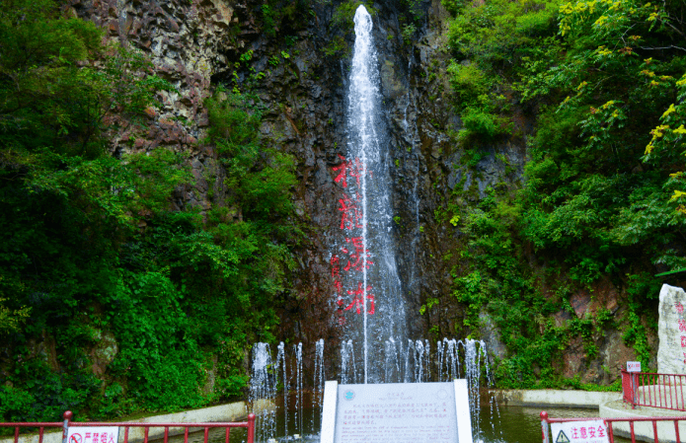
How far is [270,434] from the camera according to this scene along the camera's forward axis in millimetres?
9184

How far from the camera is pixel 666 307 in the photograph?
8.61m

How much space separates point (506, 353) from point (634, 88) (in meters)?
7.59

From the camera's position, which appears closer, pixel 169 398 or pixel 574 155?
pixel 169 398

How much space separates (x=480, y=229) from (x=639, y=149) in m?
4.64

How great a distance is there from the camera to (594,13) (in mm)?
12654

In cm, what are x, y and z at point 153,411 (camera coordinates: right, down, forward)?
(-334, 337, 901)

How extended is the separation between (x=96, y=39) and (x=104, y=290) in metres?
4.50

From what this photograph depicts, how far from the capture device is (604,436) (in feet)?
11.2

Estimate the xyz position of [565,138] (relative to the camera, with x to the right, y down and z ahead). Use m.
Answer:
(6.48, -2.42, 13.84)

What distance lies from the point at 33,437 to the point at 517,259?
11.5 metres

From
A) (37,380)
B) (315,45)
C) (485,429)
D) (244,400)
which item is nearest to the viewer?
(37,380)

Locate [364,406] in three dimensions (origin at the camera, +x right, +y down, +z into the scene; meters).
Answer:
(0.19, 1.60, 4.28)

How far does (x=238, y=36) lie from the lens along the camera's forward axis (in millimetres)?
15213

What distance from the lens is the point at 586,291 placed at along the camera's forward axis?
12411 millimetres

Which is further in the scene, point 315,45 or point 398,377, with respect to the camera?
point 315,45

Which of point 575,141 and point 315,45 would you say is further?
point 315,45

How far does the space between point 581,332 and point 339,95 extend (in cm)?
1033

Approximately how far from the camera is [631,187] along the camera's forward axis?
12021mm

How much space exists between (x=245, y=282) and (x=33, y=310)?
204 inches

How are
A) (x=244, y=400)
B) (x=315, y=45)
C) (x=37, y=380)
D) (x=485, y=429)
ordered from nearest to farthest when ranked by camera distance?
(x=37, y=380) < (x=485, y=429) < (x=244, y=400) < (x=315, y=45)

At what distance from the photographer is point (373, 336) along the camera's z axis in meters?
13.2

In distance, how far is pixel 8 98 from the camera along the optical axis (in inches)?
270
